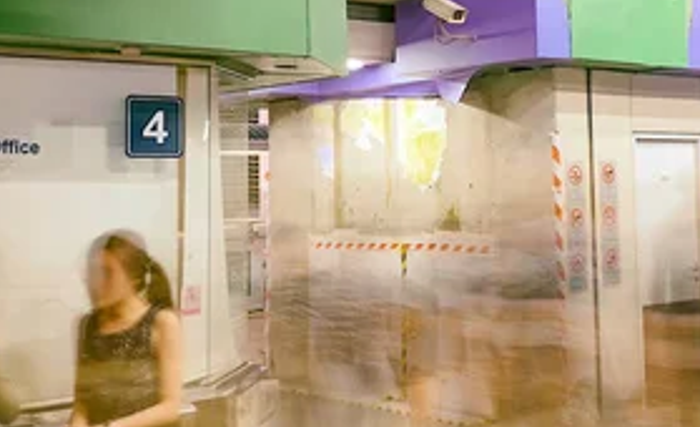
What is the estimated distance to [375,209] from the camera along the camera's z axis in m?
9.93

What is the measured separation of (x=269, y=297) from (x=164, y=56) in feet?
15.0

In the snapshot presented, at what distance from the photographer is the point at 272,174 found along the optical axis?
11.1 metres

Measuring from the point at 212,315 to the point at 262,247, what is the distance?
13.6ft

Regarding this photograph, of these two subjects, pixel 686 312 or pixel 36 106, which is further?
pixel 686 312

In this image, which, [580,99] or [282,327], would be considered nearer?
[580,99]

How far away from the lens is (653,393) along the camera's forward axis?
8.30 m

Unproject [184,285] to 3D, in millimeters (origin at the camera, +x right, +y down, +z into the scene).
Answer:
(-823, 357, 5521)

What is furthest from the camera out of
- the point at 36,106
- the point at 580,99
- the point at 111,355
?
the point at 580,99

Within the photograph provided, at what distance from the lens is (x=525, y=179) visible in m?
7.98

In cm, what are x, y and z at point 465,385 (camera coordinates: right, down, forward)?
(84, 124, 758)

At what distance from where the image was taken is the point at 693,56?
8.02m

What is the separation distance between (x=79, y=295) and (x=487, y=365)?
3.37 m

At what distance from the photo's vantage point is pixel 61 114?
5167mm

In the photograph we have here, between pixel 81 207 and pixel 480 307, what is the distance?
3.66 m

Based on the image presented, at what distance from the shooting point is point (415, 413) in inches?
320

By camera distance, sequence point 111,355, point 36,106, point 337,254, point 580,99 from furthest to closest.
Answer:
1. point 337,254
2. point 580,99
3. point 36,106
4. point 111,355

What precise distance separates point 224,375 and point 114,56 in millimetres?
1682

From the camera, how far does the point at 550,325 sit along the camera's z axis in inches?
306

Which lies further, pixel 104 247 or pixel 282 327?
pixel 282 327

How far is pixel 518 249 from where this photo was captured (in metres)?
8.00

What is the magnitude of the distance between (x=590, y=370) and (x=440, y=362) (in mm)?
1133

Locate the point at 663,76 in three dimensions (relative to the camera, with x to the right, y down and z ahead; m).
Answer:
(2.63, -1.15, 8.52)
